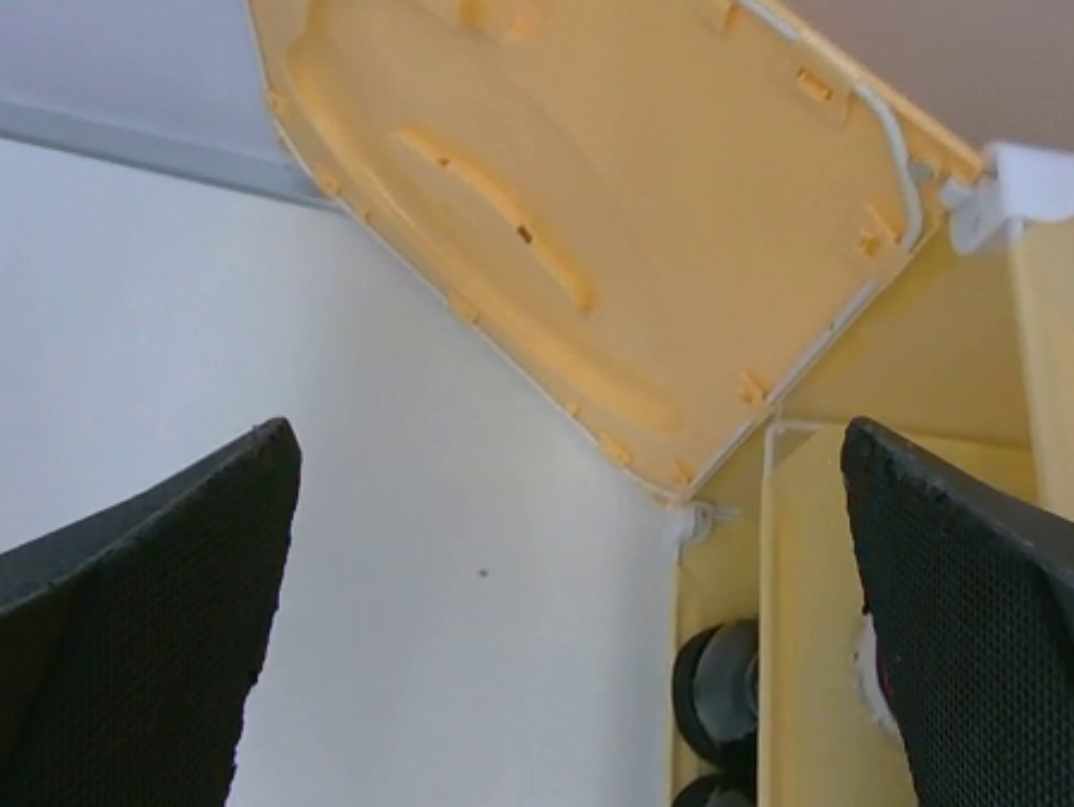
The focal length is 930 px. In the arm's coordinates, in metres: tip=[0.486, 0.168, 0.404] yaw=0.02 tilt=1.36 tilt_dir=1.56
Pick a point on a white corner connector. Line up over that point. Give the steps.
White corner connector: at (1029, 185)
Where the gripper would land: (484, 701)
Gap right in the image ≈ 0.118 m
Gap up in the image ≈ 0.081 m
Image right, in the arm's axes = (cos(yaw), sin(yaw)) = (cos(0.02), sin(0.02)) = (1.000, 0.020)
Image up, in the arm's axes = (-sin(yaw), cos(yaw)) = (-0.020, 1.000)
Move = gap right × image right + gap up × image up = 0.118 × (1.000, 0.020) + 0.081 × (-0.020, 1.000) = (0.116, 0.083) m
Goal = tip + move = (0.486, 0.168) + (0.116, 0.083) = (0.602, 0.251) m
Length of the move = √(0.116² + 0.083²) = 0.143 m
Already lined up (within 0.02 m)? 0.143 ≥ 0.02, so no
